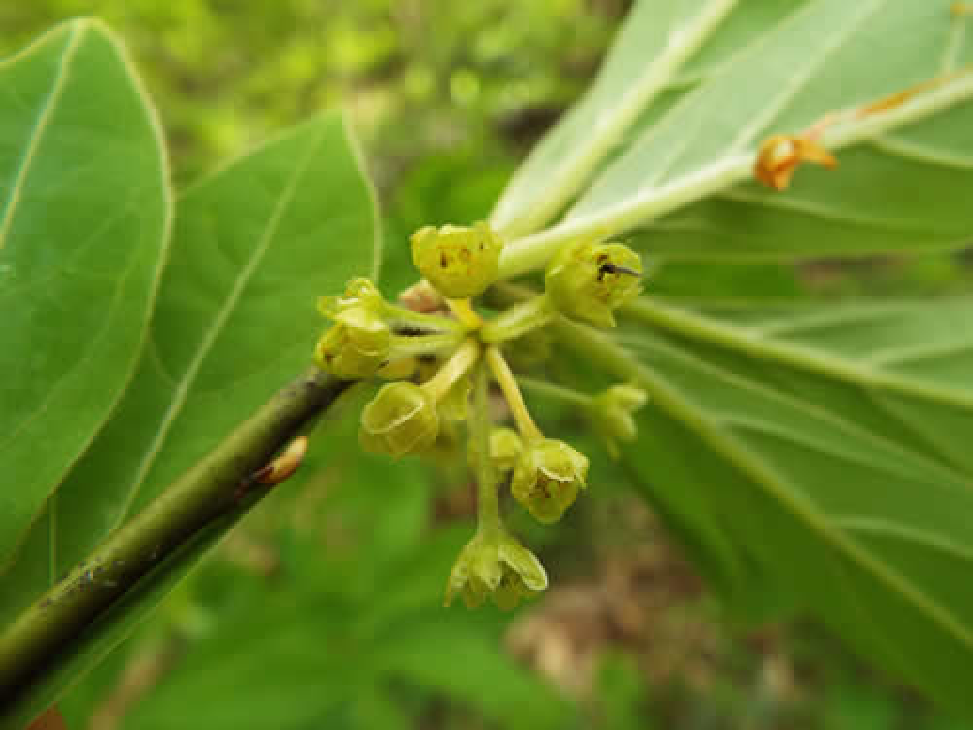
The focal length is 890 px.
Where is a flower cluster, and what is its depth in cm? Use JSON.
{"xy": [471, 365], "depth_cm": 5.0}
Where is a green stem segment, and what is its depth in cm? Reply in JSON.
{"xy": [483, 456], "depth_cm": 5.0}
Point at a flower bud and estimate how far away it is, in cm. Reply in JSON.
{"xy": [495, 573], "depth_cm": 5.0}
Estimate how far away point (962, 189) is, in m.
0.064
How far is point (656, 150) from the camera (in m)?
0.062
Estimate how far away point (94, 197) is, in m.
0.053
